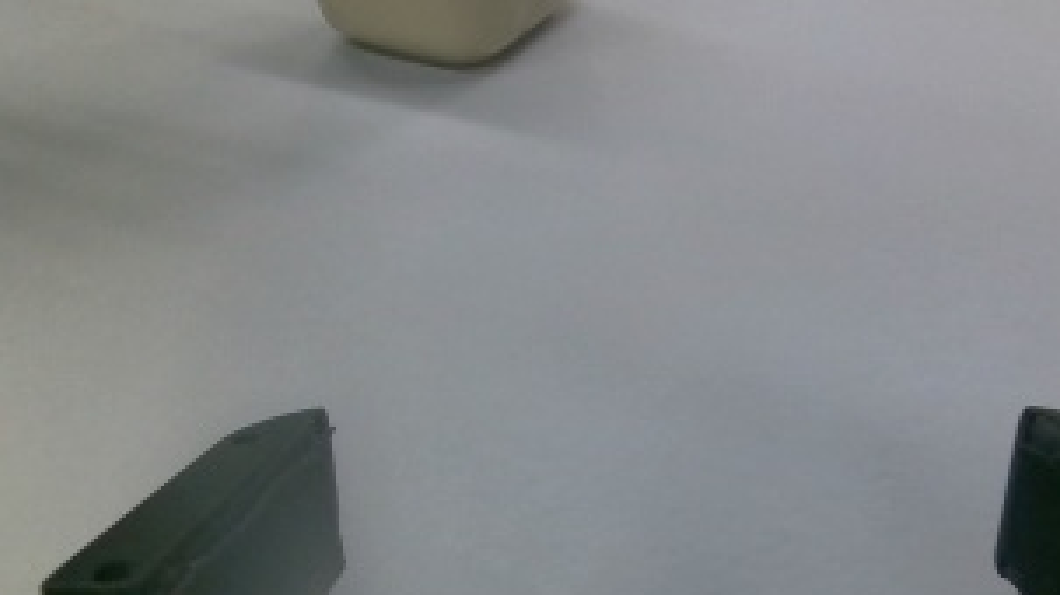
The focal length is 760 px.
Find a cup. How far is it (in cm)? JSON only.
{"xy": [446, 12], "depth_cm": 25.1}
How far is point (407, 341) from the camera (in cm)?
18.3
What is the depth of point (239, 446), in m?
0.084
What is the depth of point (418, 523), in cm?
15.0
